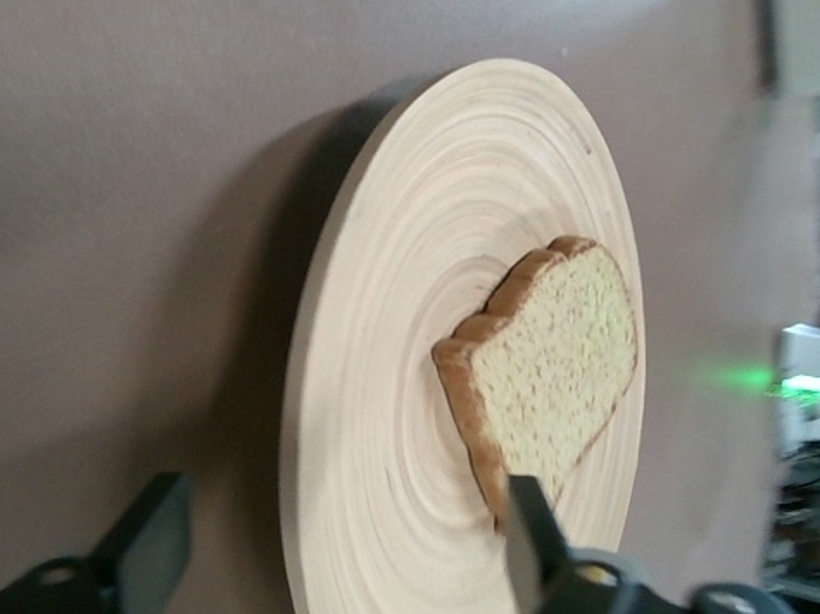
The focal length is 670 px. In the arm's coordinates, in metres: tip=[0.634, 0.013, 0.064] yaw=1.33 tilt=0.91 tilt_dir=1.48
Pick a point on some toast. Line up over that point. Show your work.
Toast: pixel (546, 369)
Where the gripper would land: (177, 479)
Gap right in the image ≈ 0.191 m
Gap up in the image ≈ 0.017 m
Image right, in the arm's axes = (cos(yaw), sin(yaw)) = (cos(1.33), sin(1.33)) = (0.238, 0.971)
Image up, in the arm's axes = (-sin(yaw), cos(yaw)) = (-0.971, 0.238)
Move = gap right × image right + gap up × image up = 0.191 × (0.238, 0.971) + 0.017 × (-0.971, 0.238) = (0.029, 0.190) m
Goal = tip + move = (0.634, 0.013) + (0.029, 0.190) = (0.663, 0.203) m
Distance to move = √(0.029² + 0.190²) = 0.192 m
Lined up before the move (within 0.02 m)? 0.192 ≥ 0.02, so no
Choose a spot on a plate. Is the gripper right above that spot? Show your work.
Plate: pixel (385, 300)
Where the gripper would land: (177, 479)
Gap right in the image ≈ 0.081 m
Gap up in the image ≈ 0.054 m
Image right, in the arm's axes = (cos(yaw), sin(yaw)) = (cos(1.33), sin(1.33)) = (0.238, 0.971)
Image up, in the arm's axes = (-sin(yaw), cos(yaw)) = (-0.971, 0.238)
Move = gap right × image right + gap up × image up = 0.081 × (0.238, 0.971) + 0.054 × (-0.971, 0.238) = (-0.033, 0.092) m
Goal = tip + move = (0.634, 0.013) + (-0.033, 0.092) = (0.601, 0.105) m
Distance to move = √((-0.033)² + 0.092²) = 0.098 m
Lined up (within 0.02 m)? 0.098 ≥ 0.02, so no
